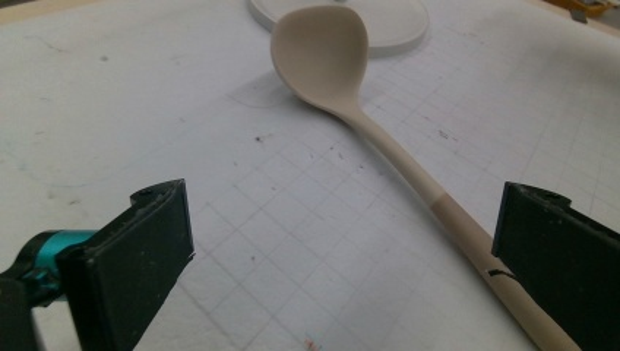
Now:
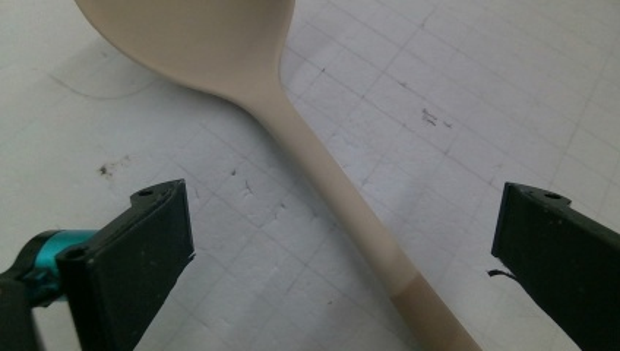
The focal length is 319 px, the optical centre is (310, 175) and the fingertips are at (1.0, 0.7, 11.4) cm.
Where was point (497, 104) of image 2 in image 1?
[484, 132]
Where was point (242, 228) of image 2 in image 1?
[338, 174]
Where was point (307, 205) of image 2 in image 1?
[375, 168]
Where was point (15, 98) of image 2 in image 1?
[208, 102]
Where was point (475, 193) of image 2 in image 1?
[476, 174]
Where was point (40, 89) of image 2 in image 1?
[221, 100]
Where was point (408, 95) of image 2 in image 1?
[430, 123]
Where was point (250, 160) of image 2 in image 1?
[341, 143]
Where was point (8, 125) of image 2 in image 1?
[205, 114]
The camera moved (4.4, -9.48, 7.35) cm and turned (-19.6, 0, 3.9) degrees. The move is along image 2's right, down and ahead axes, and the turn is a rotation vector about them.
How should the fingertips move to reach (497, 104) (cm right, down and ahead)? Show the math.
Match in image 1: (484, 132)
Lens distortion: small
Without the rotation = (484, 132) rotated by (19.6, 0, -3.9) degrees = (498, -3)
Parallax in y = -3 − 104 = -107 px
Pixels from centre = -3 − 175 = -178 px
Depth = (focal length × move down − pixels from centre × move ahead) / parallax = (319 × (-9.48) − (-178) × 7.35) / (-107) = (-3024.12 − (-1308.3)) / (-107) = -1715.82 / (-107) = 16.0 cm
Right of the camera = (x − centre x) × depth / focal length = (497 − 310) × 16.0 / 319 = 9.4 cm
Down from the camera = (y − centre y) × depth / focal length = (104 − 175) × 16.0 / 319 = -3.6 cm
From the fingertips = (right, down, depth) − fingertips = (9.4, -3.6, 16.0) − (1.0, 0.7, 11.4) = (8.4, -4.3, 4.6) cm
Would the fingertips close on that exact spot? no
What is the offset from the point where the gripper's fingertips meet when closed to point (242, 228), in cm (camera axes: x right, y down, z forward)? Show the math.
Match in image 1: (338, 174)
Lens distortion: small
Without the rotation = (338, 174) rotated by (19.6, 0, -3.9) degrees = (336, 58)
Parallax in y = 58 − 228 = -170 px
Pixels from centre = 58 − 175 = -117 px
Depth = (focal length × move down − pixels from centre × move ahead) / parallax = (319 × (-9.48) − (-117) × 7.35) / (-170) = (-3024.12 − (-859.95)) / (-170) = -2164.17 / (-170) = 12.7 cm
Right of the camera = (x − centre x) × depth / focal length = (242 − 310) × 12.7 / 319 = -2.7 cm
Down from the camera = (y − centre y) × depth / focal length = (228 − 175) × 12.7 / 319 = 2.1 cm
From the fingertips = (right, down, depth) − fingertips = (-2.7, 2.1, 12.7) − (1.0, 0.7, 11.4) = (-3.7, 1.4, 1.3) cm
Would the fingertips close on that exact spot? maybe
